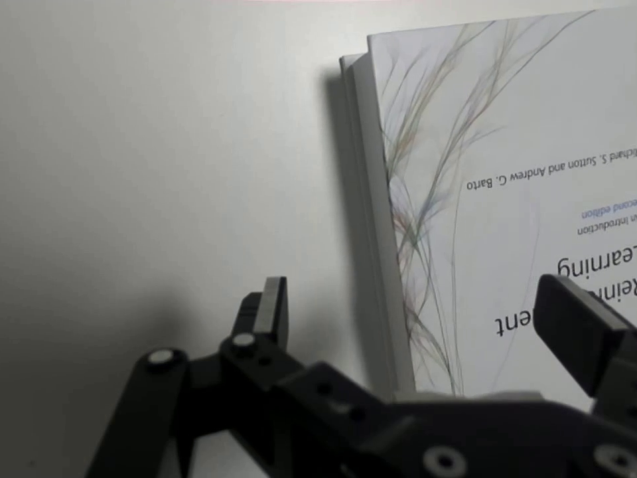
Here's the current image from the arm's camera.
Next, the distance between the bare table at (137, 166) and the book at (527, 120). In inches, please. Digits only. 7.5
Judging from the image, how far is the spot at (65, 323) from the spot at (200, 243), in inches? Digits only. 2.9
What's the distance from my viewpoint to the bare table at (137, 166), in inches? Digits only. 8.5
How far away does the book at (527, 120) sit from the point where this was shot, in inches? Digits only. 8.9
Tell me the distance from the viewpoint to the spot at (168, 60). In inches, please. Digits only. 8.4
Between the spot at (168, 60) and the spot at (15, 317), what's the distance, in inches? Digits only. 5.5
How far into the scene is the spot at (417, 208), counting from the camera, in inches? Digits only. 8.5
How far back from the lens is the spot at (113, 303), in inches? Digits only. 8.7
